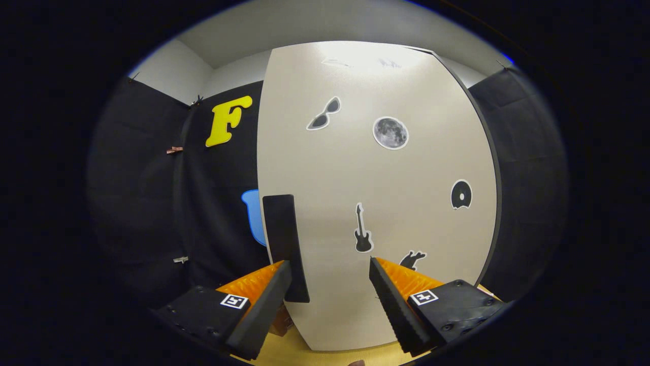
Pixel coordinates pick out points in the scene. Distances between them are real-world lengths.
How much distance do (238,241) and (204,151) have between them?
20.06 inches

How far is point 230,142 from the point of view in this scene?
622 millimetres

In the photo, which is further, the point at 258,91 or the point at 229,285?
the point at 258,91

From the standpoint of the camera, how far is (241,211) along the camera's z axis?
0.625m

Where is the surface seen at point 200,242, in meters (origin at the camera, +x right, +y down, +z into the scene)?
(-0.604, 0.302, 0.571)

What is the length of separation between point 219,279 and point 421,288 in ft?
3.000

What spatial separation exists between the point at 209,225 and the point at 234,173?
1.015ft

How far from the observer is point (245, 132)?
0.631 meters

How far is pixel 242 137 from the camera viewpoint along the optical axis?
24.80 inches

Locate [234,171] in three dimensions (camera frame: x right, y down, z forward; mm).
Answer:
(-396, -78, 623)

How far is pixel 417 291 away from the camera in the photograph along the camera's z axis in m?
0.074

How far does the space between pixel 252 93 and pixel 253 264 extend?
952 millimetres

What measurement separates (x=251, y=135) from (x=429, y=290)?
76.7cm

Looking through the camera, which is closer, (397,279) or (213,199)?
(397,279)

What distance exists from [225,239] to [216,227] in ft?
0.240

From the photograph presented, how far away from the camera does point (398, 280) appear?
9.5cm

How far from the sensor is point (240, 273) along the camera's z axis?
1.980 feet

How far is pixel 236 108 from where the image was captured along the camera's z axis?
24.49 inches

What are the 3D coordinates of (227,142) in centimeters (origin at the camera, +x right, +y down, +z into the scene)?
(-45.0, -23.2, 61.8)

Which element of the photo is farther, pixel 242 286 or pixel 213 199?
pixel 213 199

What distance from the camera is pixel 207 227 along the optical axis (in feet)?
1.931
